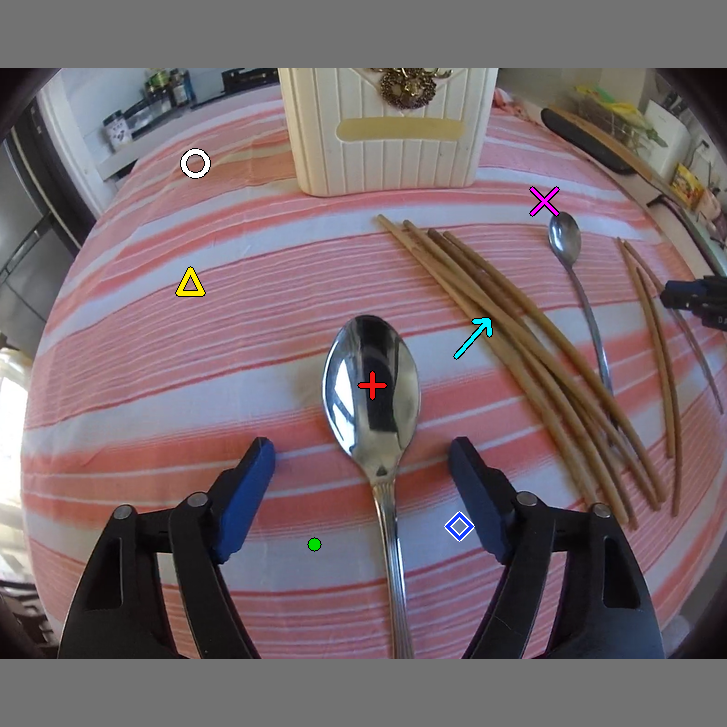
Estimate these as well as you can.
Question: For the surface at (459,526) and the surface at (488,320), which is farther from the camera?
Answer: The surface at (488,320).

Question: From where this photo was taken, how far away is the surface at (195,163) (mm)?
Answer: ~262 mm.

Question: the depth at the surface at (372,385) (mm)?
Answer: ~108 mm.

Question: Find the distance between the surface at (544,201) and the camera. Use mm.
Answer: ~203 mm.

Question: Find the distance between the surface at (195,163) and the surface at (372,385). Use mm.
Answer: ~394 mm.

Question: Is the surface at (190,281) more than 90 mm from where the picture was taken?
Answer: Yes.

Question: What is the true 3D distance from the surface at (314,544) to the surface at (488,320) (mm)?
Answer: ~136 mm.

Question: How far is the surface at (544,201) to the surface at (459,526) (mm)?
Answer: ~287 mm.

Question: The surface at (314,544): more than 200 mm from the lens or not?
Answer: No.

